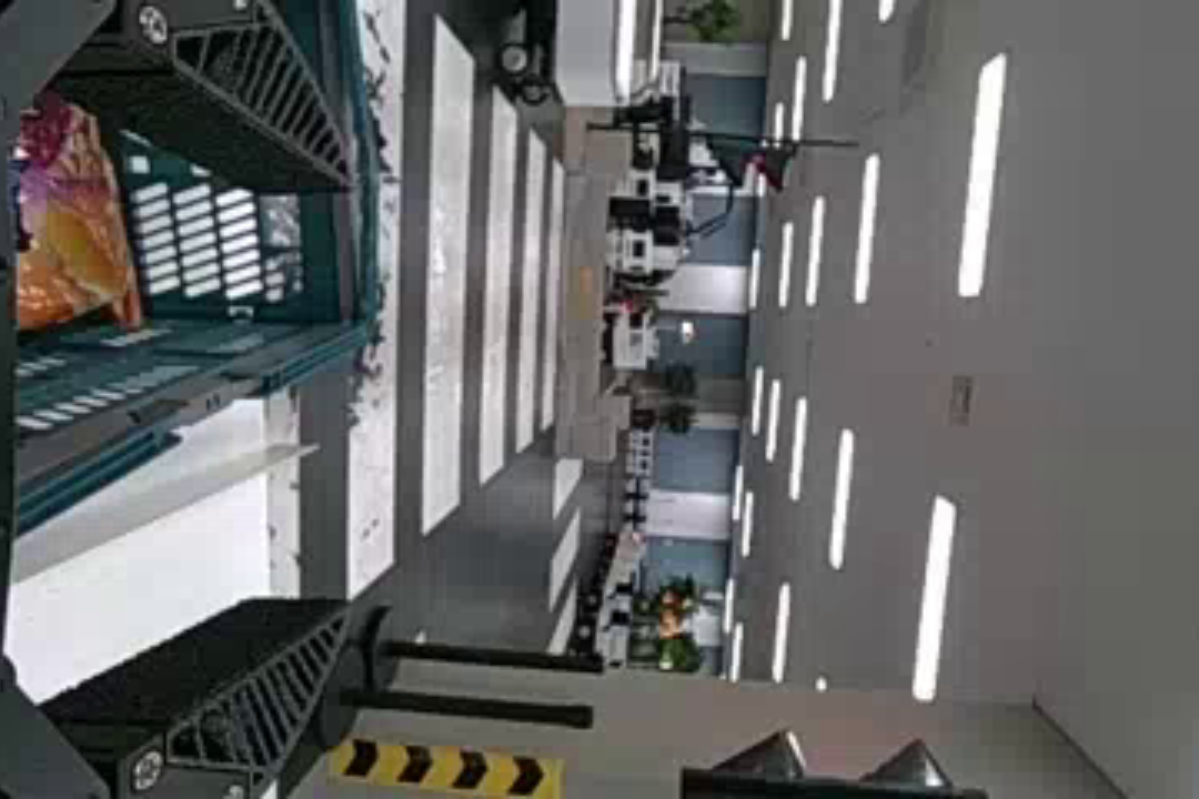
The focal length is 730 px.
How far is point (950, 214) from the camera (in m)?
4.353
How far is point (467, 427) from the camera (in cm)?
387.1
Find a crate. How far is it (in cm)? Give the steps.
Pixel: (248, 261)
Endpoints: (61, 329), (336, 359)
Size in pixels = √((336 - 61)² + (359 - 329)²) = 277 px
True size ≈ 15.6 cm
Distance = focal length × true size / size in pixels = 730 × 15.6 / 277 = 41.1 cm
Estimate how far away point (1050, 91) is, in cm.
326.7
